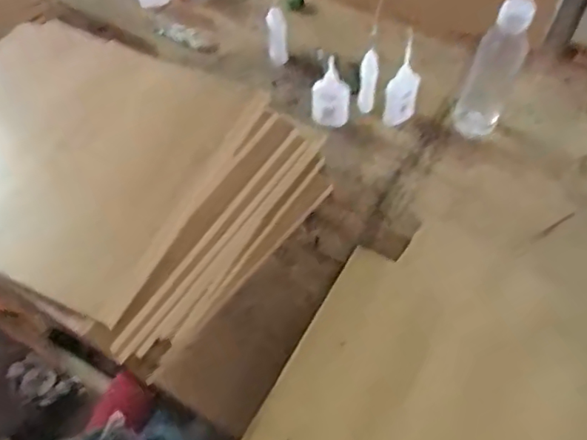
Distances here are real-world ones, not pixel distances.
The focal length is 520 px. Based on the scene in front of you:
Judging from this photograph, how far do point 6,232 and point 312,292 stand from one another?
388 mm

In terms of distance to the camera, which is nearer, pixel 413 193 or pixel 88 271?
pixel 413 193

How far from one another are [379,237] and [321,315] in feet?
0.43

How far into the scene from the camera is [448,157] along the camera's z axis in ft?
2.12

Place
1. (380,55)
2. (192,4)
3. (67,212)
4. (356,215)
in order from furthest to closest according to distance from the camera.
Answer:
(192,4) → (380,55) → (67,212) → (356,215)

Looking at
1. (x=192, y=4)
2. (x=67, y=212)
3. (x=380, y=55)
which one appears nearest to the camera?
(x=67, y=212)

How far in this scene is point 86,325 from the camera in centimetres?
44.2

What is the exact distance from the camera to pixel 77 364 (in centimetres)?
121.5

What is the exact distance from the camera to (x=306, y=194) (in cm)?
61.2

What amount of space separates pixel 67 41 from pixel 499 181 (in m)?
0.55

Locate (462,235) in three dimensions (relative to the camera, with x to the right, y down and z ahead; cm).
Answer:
(18.7, 1.8, 58.0)

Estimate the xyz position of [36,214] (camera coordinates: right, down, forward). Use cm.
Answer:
(-32.3, -0.7, 65.5)

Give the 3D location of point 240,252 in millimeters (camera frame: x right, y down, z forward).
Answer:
(-55, 35, 549)

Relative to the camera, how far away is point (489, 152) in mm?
647

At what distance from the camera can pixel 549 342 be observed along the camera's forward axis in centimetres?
49.3

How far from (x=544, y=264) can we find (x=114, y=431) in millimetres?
452

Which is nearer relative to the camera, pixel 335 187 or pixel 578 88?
pixel 335 187

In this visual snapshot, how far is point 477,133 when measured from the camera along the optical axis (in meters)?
0.66

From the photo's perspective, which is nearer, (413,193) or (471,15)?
(413,193)

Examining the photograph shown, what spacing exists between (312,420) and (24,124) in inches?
18.39

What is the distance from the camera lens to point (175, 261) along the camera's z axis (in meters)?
0.49

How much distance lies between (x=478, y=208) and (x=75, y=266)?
509mm

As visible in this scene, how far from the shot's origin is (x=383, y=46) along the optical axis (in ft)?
2.55
